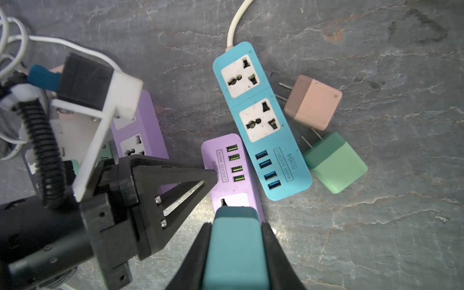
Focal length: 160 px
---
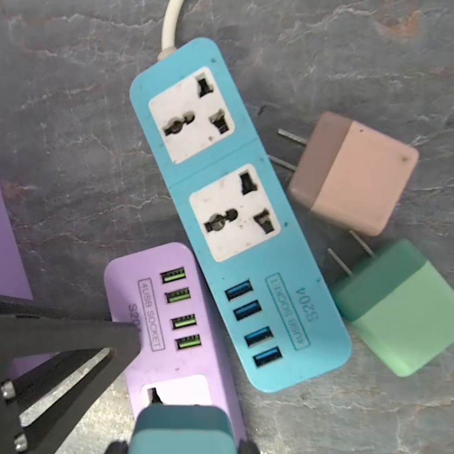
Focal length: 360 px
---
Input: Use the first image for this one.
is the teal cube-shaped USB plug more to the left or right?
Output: Right.
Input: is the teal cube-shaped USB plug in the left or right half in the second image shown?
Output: Right.
